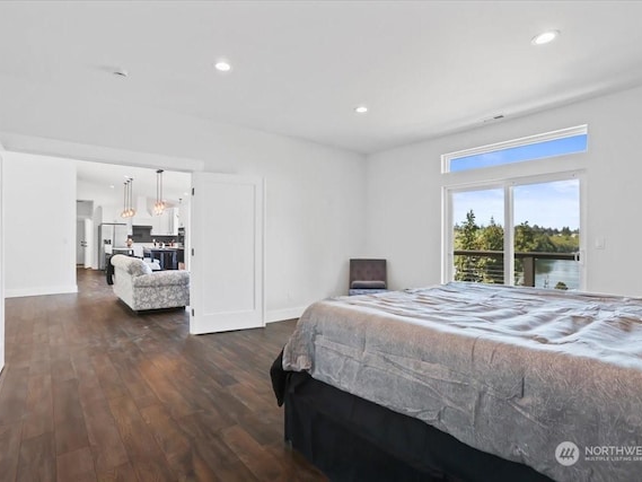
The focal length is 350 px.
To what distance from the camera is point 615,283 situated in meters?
3.65

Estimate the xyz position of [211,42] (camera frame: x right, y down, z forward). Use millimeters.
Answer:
(-839, -1520, 2681)

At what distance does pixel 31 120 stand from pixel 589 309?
15.6ft

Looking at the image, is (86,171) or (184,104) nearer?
(184,104)

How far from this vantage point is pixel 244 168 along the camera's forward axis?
481 centimetres

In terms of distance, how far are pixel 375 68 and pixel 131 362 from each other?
11.5ft

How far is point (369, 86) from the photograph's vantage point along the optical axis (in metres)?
3.49

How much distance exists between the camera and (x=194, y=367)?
10.5 ft

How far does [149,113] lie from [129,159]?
24.0 inches

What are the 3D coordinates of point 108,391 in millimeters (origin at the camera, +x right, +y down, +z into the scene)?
(-1624, 1148, 2662)

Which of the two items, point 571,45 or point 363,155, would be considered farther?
point 363,155

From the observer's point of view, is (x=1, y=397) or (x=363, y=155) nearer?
(x=1, y=397)

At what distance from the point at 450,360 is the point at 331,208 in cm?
459

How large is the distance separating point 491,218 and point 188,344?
4.13 metres

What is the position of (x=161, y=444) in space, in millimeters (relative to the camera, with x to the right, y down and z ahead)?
(-909, 1159, 1994)

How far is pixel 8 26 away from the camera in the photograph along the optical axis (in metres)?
2.46

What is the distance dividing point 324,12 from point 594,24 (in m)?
1.86

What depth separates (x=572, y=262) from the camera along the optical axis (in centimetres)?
402

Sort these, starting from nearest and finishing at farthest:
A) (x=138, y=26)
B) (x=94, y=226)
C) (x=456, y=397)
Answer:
(x=456, y=397), (x=138, y=26), (x=94, y=226)

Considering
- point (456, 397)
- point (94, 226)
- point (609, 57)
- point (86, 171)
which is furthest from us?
point (94, 226)

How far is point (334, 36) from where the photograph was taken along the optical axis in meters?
2.61

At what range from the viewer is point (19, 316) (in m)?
5.15

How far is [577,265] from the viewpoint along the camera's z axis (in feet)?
13.0
